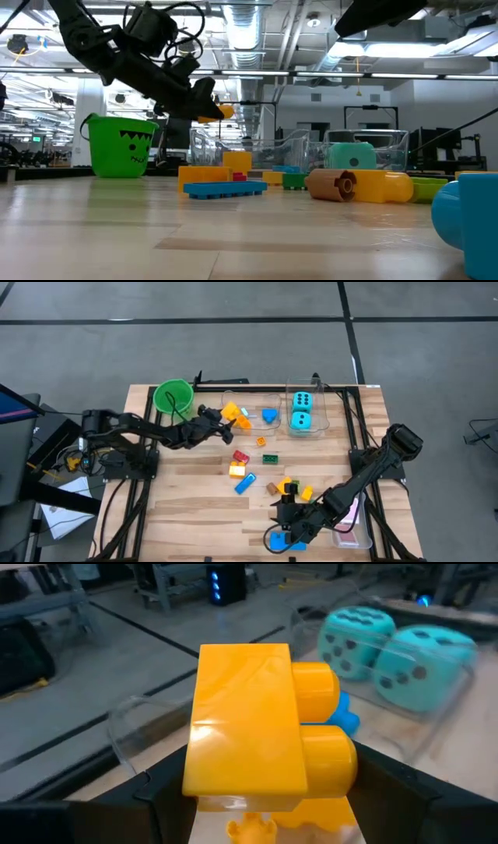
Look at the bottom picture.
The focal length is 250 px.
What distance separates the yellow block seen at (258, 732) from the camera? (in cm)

8.3 cm

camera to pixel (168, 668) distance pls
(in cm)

224.4 cm

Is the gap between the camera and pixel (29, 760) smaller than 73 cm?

no

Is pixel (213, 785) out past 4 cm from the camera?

yes

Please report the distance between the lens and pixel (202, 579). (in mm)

3692 mm

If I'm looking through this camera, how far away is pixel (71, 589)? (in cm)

248.3 cm

